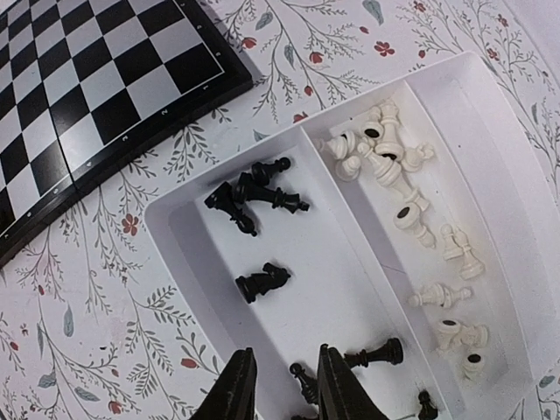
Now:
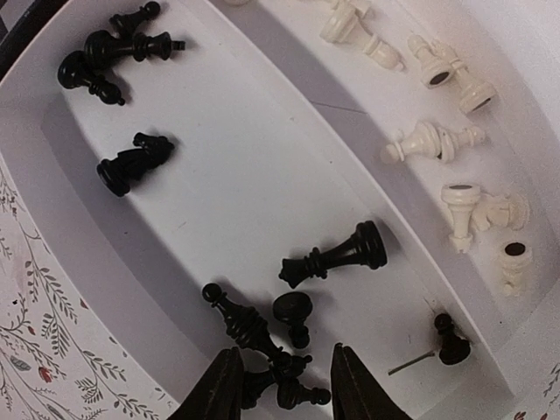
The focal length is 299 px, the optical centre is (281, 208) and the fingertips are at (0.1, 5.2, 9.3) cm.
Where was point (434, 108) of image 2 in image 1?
[445, 274]
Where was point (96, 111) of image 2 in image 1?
[229, 232]
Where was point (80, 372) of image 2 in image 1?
[159, 410]
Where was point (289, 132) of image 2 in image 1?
[362, 280]
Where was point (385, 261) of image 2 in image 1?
[401, 360]
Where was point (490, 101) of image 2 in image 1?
[479, 274]
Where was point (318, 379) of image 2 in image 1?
out of view
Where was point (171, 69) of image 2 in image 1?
[293, 219]
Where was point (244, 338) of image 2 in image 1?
[313, 398]
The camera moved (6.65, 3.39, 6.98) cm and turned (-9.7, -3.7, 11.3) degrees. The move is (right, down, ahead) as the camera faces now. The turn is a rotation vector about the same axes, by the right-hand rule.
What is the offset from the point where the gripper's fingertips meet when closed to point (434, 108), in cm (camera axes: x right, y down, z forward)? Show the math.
In image 1: (445, 274)
Lens distortion: too large to triangulate
Depth ≈ 11.2 cm
Right of the camera ≈ 6.6 cm
Down from the camera ≈ -4.3 cm
Offset = (right, down, depth) - fingertips = (6.6, -4.3, 11.2) - (0.1, 5.2, 9.3) = (6.5, -9.5, 1.9) cm
Would the fingertips close on that exact spot? no
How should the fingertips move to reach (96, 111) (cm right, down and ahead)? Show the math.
In image 1: (229, 232)
Lens distortion: too large to triangulate
Depth ≈ 11.7 cm
Right of the camera ≈ -8.7 cm
Down from the camera ≈ -4.5 cm
Offset = (right, down, depth) - fingertips = (-8.7, -4.5, 11.7) - (0.1, 5.2, 9.3) = (-8.8, -9.7, 2.4) cm
Would the fingertips close on that exact spot? no
